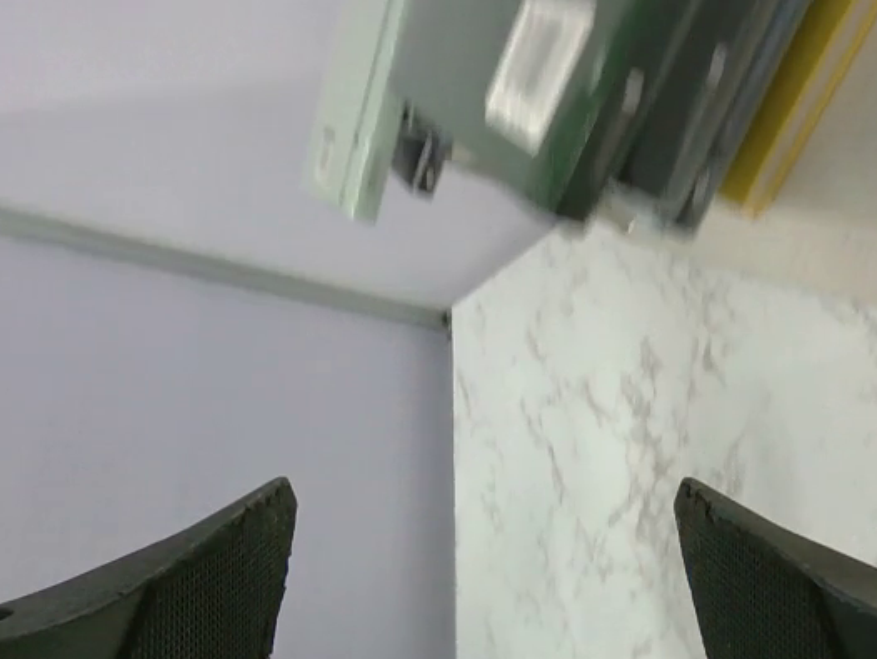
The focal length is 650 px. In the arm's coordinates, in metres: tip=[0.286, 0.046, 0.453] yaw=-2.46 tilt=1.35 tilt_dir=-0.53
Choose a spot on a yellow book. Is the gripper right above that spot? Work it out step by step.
Yellow book: pixel (834, 25)
Going straight down, the gripper lands: right of the image
Error right in the image: about 0.059 m (measured in the arm's xy plane; from this camera angle, the point appears left of the landing spot)
Error up in the image: about 0.126 m
Image right, in the arm's axes = (cos(yaw), sin(yaw)) = (cos(-2.46), sin(-2.46)) = (-0.777, -0.630)
Image up, in the arm's axes = (-sin(yaw), cos(yaw)) = (0.630, -0.777)
Move = error right * image right + error up * image up = 0.059 * (-0.777, -0.630) + 0.126 * (0.630, -0.777) = (0.034, -0.135) m
Target = tip + move = (0.286, 0.046) + (0.034, -0.135) = (0.320, -0.089) m
Distance to move = sqrt(0.034^2 + (-0.135)^2) = 0.139 m
Lined up (within 0.02 m)? 0.139 >= 0.02, so no
